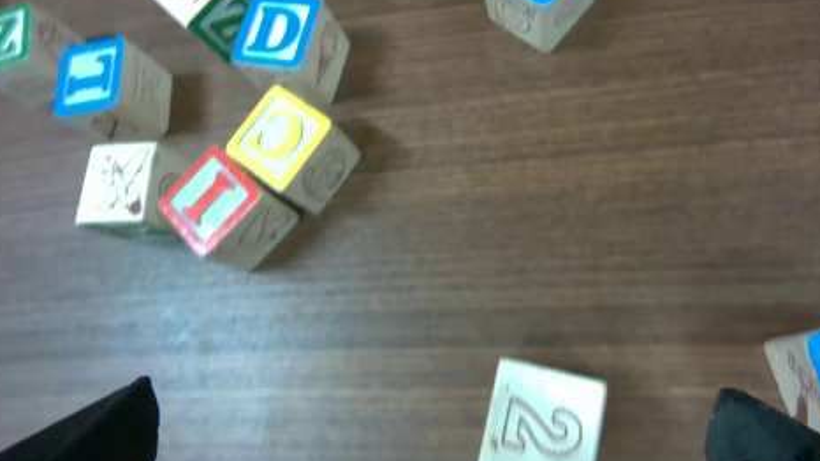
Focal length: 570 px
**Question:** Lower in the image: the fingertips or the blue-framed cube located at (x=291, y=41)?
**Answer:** The fingertips are lower in the image.

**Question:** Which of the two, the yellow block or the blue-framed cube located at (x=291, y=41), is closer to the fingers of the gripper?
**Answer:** Go with the yellow block.

